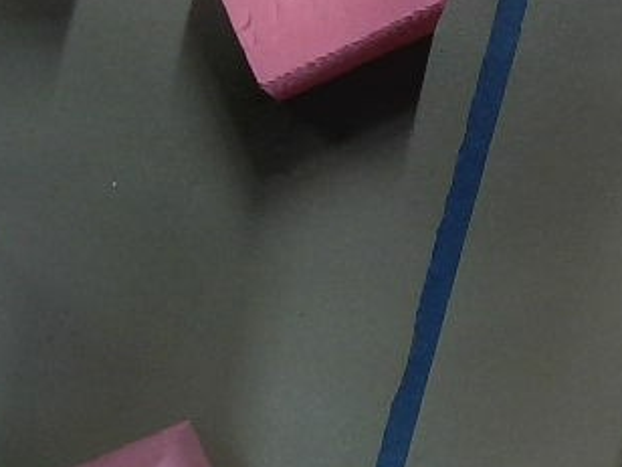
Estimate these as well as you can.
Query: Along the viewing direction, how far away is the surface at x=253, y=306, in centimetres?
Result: 33.1
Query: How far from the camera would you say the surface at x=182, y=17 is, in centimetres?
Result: 32.5
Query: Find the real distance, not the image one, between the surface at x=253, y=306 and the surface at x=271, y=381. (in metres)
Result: 0.027
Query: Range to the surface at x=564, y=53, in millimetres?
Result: 317
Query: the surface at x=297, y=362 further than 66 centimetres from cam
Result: no
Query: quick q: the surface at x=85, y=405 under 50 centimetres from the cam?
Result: yes
